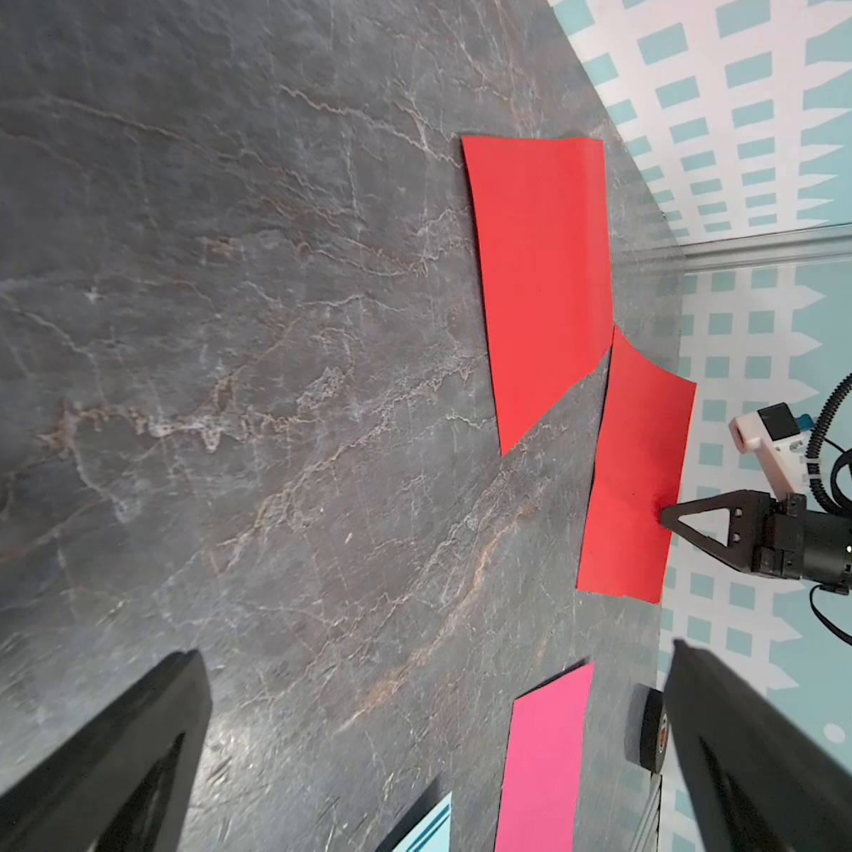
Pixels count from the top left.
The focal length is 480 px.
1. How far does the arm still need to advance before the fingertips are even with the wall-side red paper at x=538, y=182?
241mm.
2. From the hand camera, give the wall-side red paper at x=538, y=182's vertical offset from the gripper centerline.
76mm up.
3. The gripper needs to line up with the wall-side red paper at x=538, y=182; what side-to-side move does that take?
64mm right.
